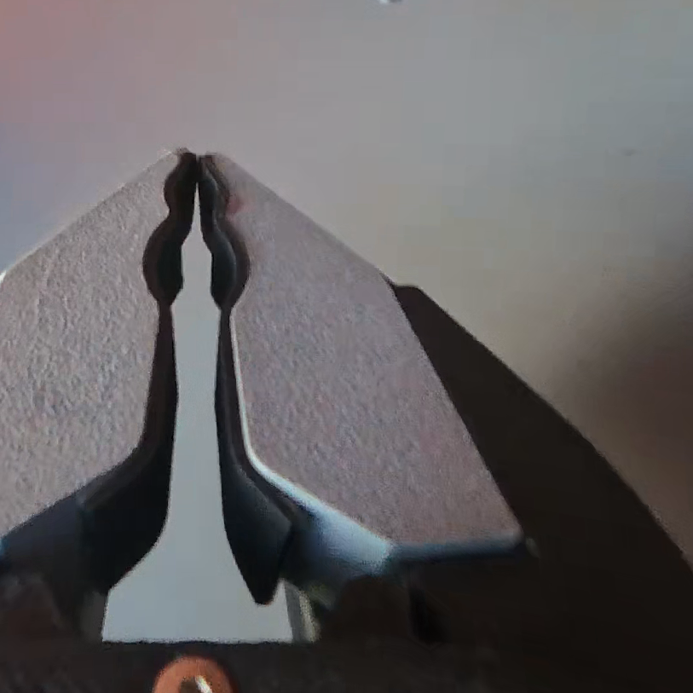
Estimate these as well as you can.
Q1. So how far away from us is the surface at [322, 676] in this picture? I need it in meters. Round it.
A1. 0.06m

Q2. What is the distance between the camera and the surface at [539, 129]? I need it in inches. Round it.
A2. 8in

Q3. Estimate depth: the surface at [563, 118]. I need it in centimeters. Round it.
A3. 20cm

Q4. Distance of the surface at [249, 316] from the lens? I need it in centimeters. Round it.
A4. 9cm

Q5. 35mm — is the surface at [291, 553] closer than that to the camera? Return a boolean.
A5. false

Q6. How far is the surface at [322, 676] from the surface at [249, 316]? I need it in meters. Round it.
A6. 0.04m

